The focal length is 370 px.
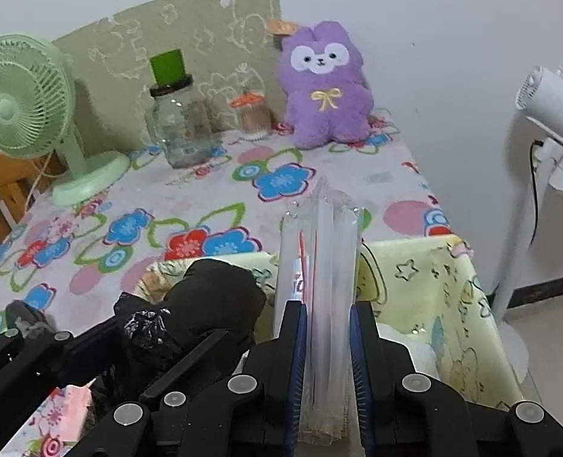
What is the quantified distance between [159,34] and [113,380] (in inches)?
24.94

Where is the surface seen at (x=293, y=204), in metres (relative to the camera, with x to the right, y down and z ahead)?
(0.014, -0.029, 0.435)

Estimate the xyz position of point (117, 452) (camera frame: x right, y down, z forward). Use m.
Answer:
(-0.034, 0.045, 0.059)

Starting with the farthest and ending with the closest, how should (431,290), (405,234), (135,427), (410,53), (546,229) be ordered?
1. (546,229)
2. (410,53)
3. (405,234)
4. (431,290)
5. (135,427)

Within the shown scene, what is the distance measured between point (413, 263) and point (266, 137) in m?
0.464

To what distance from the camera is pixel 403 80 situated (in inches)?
24.34

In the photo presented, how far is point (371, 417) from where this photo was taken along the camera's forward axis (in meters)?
0.071

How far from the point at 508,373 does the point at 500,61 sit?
67.8 centimetres

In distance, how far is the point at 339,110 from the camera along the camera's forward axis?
0.515 meters

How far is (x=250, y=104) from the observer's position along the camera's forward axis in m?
0.564

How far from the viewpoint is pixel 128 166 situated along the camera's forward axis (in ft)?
2.134

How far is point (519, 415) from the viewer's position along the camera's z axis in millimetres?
60

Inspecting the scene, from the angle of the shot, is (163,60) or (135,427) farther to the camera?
(163,60)

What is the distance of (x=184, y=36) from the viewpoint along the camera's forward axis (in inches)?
23.17

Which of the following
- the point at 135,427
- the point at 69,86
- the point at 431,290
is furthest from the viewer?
the point at 69,86

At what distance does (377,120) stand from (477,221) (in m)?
0.410

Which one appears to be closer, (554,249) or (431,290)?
(431,290)

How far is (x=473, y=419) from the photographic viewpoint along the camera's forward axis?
0.218 ft

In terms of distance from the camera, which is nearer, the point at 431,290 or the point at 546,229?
the point at 431,290

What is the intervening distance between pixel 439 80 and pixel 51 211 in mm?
765

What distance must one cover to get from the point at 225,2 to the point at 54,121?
13.68 inches

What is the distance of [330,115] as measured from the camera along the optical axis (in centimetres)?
51.8

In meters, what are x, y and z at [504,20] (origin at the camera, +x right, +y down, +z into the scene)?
(0.411, -0.398, 0.520)
